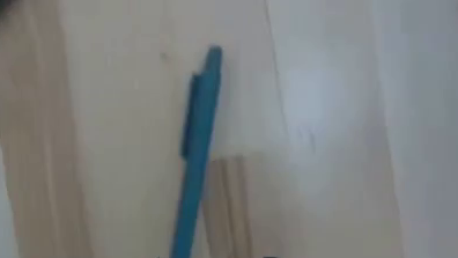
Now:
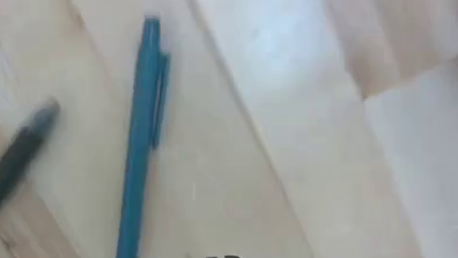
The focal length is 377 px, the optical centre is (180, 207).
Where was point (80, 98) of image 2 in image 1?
out of view
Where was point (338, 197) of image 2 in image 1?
[318, 32]
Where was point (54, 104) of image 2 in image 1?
out of view
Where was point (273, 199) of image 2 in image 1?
[258, 17]
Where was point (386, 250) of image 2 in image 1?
[351, 98]
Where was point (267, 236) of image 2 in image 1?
[243, 51]
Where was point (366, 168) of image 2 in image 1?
[349, 12]
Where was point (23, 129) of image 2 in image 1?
out of view
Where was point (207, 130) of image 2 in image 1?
out of view
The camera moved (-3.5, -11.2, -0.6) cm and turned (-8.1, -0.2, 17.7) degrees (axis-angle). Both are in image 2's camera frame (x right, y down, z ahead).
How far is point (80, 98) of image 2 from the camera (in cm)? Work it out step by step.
Match in image 1: out of view, so can't triangulate
Depth by eye ≈ 15.5 cm
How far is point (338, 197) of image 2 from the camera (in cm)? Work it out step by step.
Match in image 1: (318, 32)
Lens distortion: small
Corrected for the turn = (318, 32) rotated by (8.1, 0.2, -17.7) degrees = (258, -76)
Parallax in y = -76 − 197 = -273 px
Pixels from centre = -76 − 207 = -283 px
Depth = (focal length × move down − pixels from centre × move ahead) ÷ parallax = (377 × (-11.2) − (-283) × (-0.6)) ÷ (-273) = (-4222.4 − 169.8) ÷ (-273) = -4392.2 ÷ (-273) = 16.1 cm
